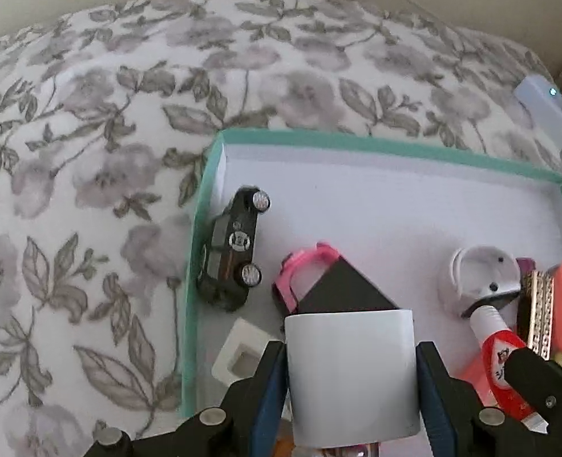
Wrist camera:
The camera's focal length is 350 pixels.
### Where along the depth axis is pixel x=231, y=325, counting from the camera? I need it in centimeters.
20.0

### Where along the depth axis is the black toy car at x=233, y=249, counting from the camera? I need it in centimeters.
18.4

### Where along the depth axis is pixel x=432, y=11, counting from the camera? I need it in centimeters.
39.9

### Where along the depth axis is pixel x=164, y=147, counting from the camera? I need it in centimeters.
26.0

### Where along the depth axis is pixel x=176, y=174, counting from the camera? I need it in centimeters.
24.9

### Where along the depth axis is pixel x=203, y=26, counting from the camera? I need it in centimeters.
33.8

